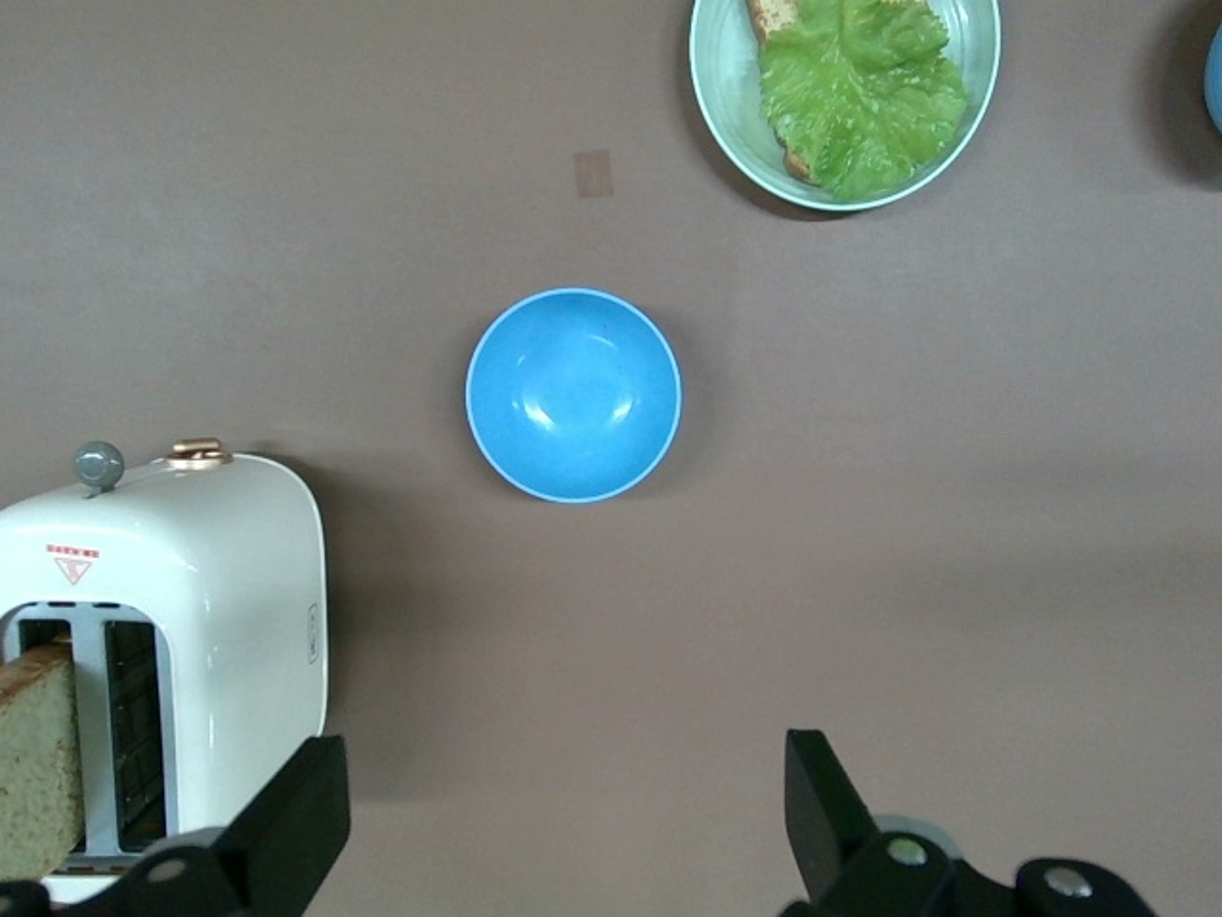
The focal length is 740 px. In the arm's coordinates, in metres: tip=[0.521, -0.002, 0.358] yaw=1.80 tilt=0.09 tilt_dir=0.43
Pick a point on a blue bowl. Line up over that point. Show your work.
Blue bowl: at (575, 392)
Going straight down, the gripper lands at: (592, 474)
Gap right in the image ≈ -0.010 m
Gap up in the image ≈ 0.053 m
Image right, in the arm's axes = (cos(yaw), sin(yaw)) = (cos(1.80), sin(1.80)) = (-0.227, 0.974)
Image up, in the arm's axes = (-sin(yaw), cos(yaw)) = (-0.974, -0.227)
Move = gap right · image right + gap up · image up = -0.010 · (-0.227, 0.974) + 0.053 · (-0.974, -0.227) = (-0.049, -0.022) m
New position = tip + move = (0.521, -0.002) + (-0.049, -0.022) = (0.472, -0.024) m
Distance to move = √((-0.049)² + (-0.022)²) = 0.054 m
Lined up before moving (within 0.02 m)? 0.054 ≥ 0.02, so no
